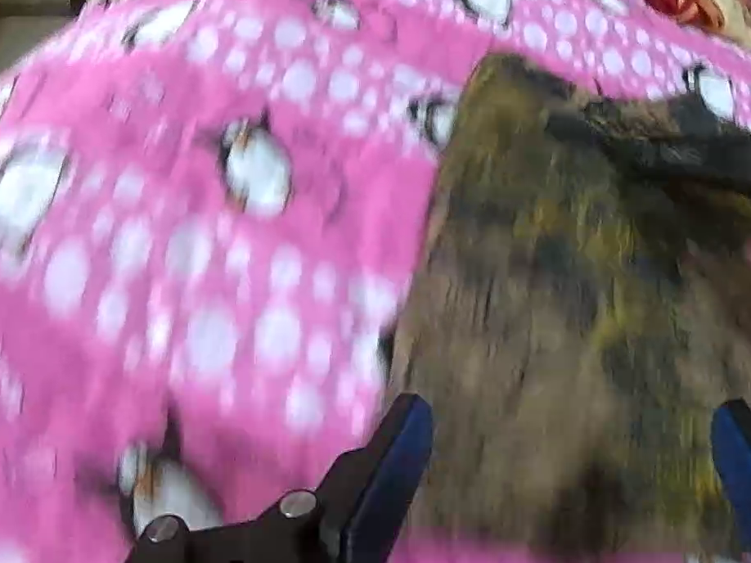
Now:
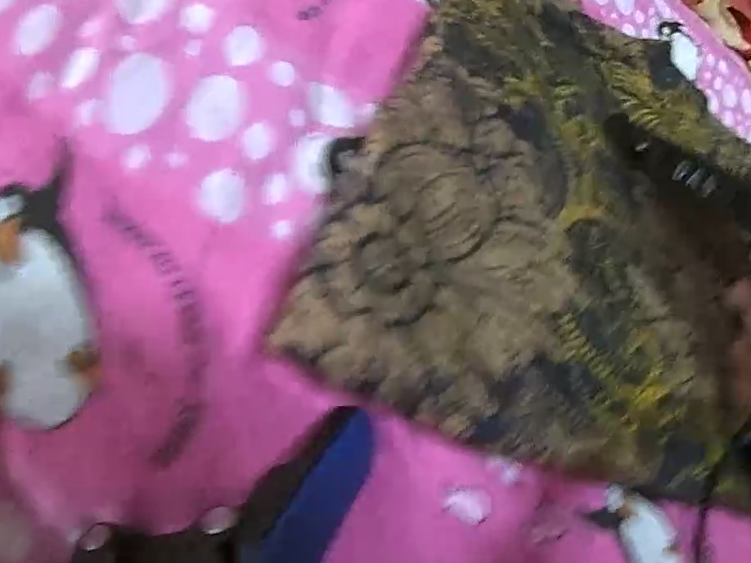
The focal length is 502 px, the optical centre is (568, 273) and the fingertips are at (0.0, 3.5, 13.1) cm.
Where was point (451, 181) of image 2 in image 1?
[477, 349]
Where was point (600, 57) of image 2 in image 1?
[624, 141]
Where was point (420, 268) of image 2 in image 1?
[468, 429]
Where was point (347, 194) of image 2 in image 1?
[396, 386]
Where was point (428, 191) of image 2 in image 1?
[459, 364]
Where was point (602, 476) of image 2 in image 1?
[677, 553]
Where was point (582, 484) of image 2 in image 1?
out of view
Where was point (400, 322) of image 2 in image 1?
[461, 478]
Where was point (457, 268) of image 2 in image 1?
[501, 417]
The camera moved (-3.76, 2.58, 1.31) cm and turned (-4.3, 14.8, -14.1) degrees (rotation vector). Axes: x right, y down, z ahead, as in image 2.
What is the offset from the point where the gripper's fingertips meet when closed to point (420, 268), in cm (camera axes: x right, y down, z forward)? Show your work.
In image 1: (468, 429)
Lens distortion: small
Corrected for the turn = (468, 429) rotated by (4.3, -14.8, 14.1) degrees = (292, 354)
Parallax in x = 292 − 420 = -128 px
Pixels from centre = 292 − 568 = -276 px
Depth = (focal length × move right − pixels from centre × move ahead) / parallax = (502 × (-3.76) − (-276) × 1.31) / (-128) = (-1887.52 − (-361.56)) / (-128) = -1525.96 / (-128) = 11.9 cm
Right of the camera ≈ -3.7 cm
Down from the camera ≈ -0.1 cm
From the fingertips = (right, down, depth) − fingertips = (-3.7, -0.1, 11.9) − (0.0, 3.5, 13.1) = (-3.7, -3.6, -1.2) cm
Between the fingers? no
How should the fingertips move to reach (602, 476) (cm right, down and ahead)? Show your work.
In image 1: (677, 553)
Lens distortion: significant, but it mostly cancels in the depth
Corrected for the turn = (677, 553) rotated by (4.3, -14.8, 14.1) degrees = (482, 506)
Parallax in x = 482 − 602 = -120 px
Pixels from centre = 482 − 568 = -86 px
Depth = (focal length × move right − pixels from centre × move ahead) / parallax = (502 × (-3.76) − (-86) × 1.31) / (-120) = (-1887.52 − (-112.66)) / (-120) = -1774.86 / (-120) = 14.8 cm
Right of the camera ≈ 1.1 cm
Down from the camera ≈ 6.4 cm
From the fingertips = (right, down, depth) − fingertips = (1.1, 6.4, 14.8) − (0.0, 3.5, 13.1) = (1.1, 2.9, 1.7) cm
Between the fingers? no
